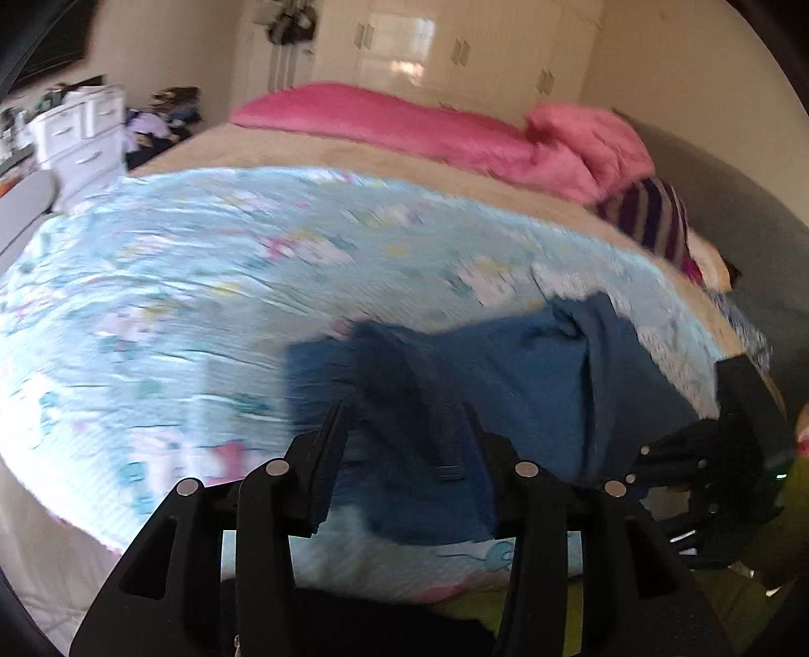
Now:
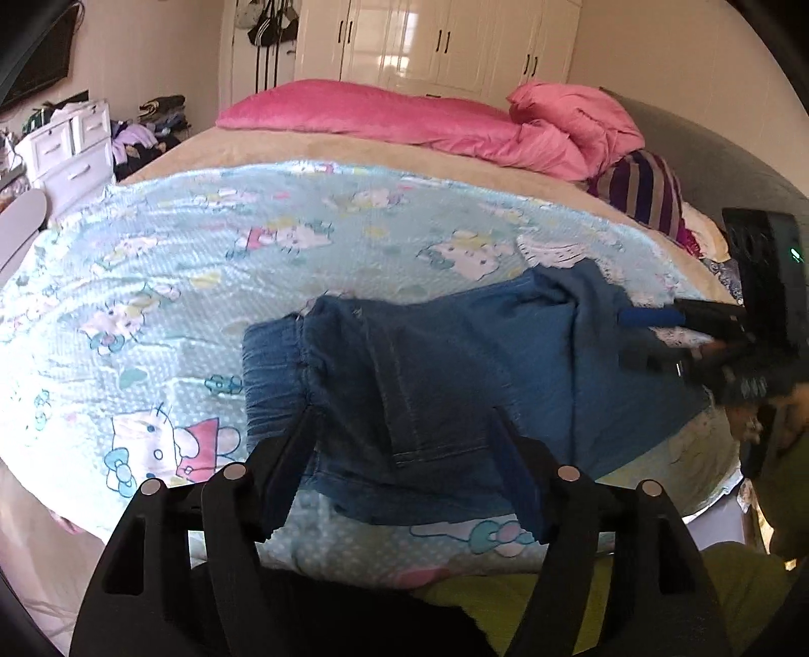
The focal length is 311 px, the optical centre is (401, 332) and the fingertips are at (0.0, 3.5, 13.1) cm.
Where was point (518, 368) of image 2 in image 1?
[536, 404]
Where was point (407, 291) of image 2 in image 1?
[430, 317]
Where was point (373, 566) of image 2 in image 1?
[397, 583]
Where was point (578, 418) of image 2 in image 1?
[589, 455]
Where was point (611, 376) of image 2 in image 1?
[618, 414]
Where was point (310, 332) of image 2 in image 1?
[353, 353]
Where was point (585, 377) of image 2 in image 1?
[597, 417]
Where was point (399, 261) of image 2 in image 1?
[421, 284]
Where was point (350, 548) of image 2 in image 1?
[376, 566]
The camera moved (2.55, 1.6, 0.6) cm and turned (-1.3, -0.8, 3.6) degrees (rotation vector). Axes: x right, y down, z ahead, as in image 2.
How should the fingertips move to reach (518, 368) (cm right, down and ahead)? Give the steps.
Same point in image 1: (536, 404)
Lens distortion: too large to triangulate
Depth by eye: about 23.4 cm
Right of the camera: about 9.2 cm
Down from the camera: about 2.8 cm
Offset = (right, down, depth) - fingertips = (9.2, 2.8, 23.4) - (0.0, 3.5, 13.1) = (9.2, -0.7, 10.3) cm
Between the fingers? no
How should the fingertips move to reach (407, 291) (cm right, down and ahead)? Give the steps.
Same point in image 1: (430, 317)
Lens distortion: small
Corrected for the turn = (430, 317) rotated by (1.3, 0.8, -3.6) degrees = (433, 308)
Disparity in x = 433 - 407 = 26 px
Pixels from centre = 433 - 401 = 32 px
Depth = (focal length * move right - pixels from centre * move ahead) / disparity = (311 * 2.55 - 32 * 0.6) / 26 = (793.05 - 19.2) / 26 = 773.85 / 26 = 29.8 cm
Right of the camera = (x - centre x) * depth / focal length = (407 - 401) * 29.8 / 311 = 0.6 cm
Down from the camera = (y - centre y) * depth / focal length = (291 - 332) * 29.8 / 311 = -3.9 cm
Offset = (right, down, depth) - fingertips = (0.6, -3.9, 29.8) - (0.0, 3.5, 13.1) = (0.6, -7.4, 16.7) cm
Between the fingers? no
